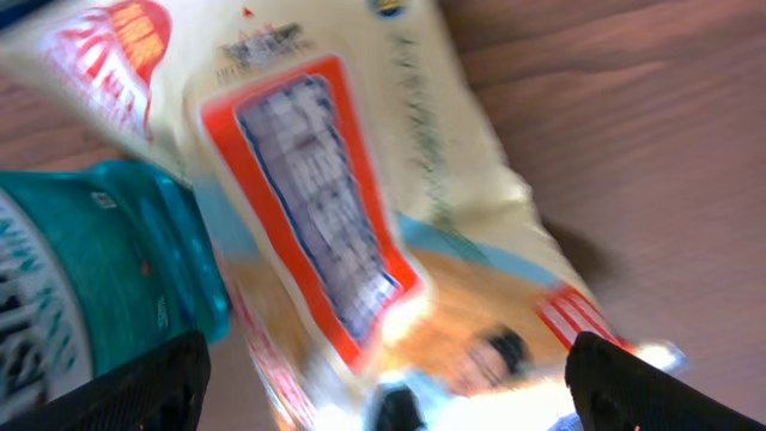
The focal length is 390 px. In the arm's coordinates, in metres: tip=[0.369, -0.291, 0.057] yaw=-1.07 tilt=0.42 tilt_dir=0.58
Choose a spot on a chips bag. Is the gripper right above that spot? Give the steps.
Chips bag: at (413, 299)
Spot straight below the gripper: (385, 324)
Offset right in the image: about 0.009 m
Offset up in the image: about 0.008 m
Image right, in the arm's axes = (cos(yaw), sin(yaw)) = (cos(-1.07), sin(-1.07)) = (0.480, -0.877)
Image up, in the arm's axes = (-sin(yaw), cos(yaw)) = (0.877, 0.480)
Move = offset right * image right + offset up * image up = 0.009 * (0.480, -0.877) + 0.008 * (0.877, 0.480) = (0.011, -0.004) m
Target = tip + move = (0.369, -0.291) + (0.011, -0.004) = (0.380, -0.295) m
Distance to move = sqrt(0.011^2 + (-0.004)^2) = 0.012 m
Lined up (within 0.02 m)? 0.012 < 0.02, so yes
